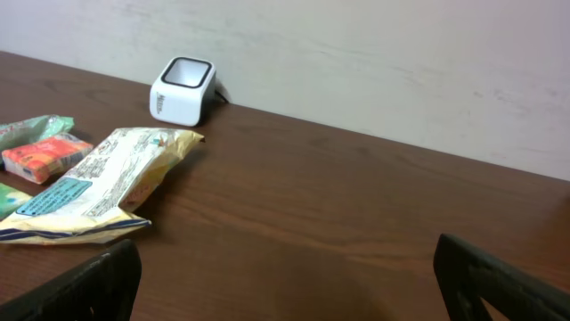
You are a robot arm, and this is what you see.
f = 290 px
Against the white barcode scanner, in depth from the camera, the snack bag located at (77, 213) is closer.
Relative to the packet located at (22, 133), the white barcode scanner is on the right in the image.
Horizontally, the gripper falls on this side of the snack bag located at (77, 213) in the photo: right
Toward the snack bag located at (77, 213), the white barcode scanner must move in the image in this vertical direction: down.
